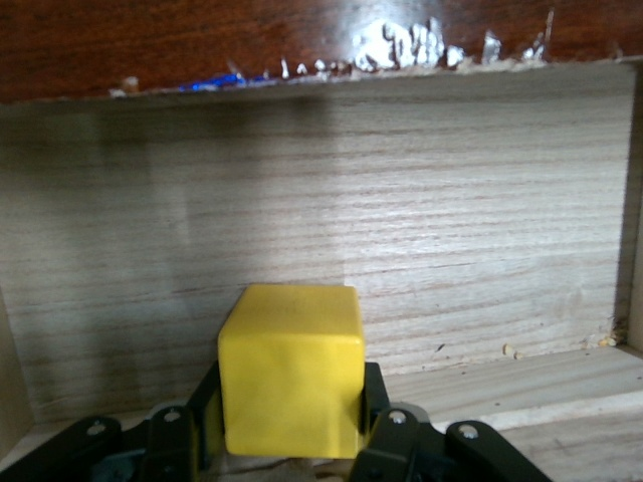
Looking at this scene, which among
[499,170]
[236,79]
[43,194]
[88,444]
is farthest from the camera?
[499,170]

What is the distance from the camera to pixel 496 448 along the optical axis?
0.099 metres

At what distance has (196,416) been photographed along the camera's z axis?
0.392 ft

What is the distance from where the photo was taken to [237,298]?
17.9 centimetres

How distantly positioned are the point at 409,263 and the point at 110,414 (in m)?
0.159

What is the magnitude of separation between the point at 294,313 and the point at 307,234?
0.138 feet

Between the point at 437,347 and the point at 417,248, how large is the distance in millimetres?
53

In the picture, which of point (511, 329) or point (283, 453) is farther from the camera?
point (511, 329)

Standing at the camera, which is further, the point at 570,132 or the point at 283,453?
the point at 570,132

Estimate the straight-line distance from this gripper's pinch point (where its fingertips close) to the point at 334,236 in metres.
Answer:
0.066

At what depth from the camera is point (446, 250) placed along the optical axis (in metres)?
0.186

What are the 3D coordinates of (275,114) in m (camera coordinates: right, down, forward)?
(-0.021, -0.054, 0.165)

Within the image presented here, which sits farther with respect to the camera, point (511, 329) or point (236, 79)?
point (511, 329)

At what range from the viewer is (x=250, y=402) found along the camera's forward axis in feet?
0.442

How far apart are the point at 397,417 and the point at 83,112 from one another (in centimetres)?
16.3

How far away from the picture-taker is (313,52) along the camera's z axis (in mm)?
80

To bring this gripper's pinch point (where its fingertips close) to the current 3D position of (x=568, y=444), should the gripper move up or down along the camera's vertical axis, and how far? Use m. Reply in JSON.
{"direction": "down", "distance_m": 0.021}

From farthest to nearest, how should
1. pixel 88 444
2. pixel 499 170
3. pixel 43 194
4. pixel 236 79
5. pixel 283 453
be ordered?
pixel 499 170 > pixel 43 194 > pixel 283 453 > pixel 88 444 > pixel 236 79

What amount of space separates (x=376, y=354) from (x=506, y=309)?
70 millimetres

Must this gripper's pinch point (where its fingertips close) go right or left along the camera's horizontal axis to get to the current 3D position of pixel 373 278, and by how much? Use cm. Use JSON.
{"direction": "right", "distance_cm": 3.4}

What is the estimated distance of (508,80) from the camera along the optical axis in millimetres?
172

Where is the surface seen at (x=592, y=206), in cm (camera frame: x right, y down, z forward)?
(13.3, -1.8, 19.2)

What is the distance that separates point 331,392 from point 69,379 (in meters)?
0.127

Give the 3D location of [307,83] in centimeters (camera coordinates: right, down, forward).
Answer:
(-0.3, -3.4, 8.4)

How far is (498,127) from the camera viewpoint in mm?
178

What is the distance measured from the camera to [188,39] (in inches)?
3.01

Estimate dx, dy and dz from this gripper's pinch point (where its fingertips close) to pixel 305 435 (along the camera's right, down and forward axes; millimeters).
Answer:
(4, 9, -26)
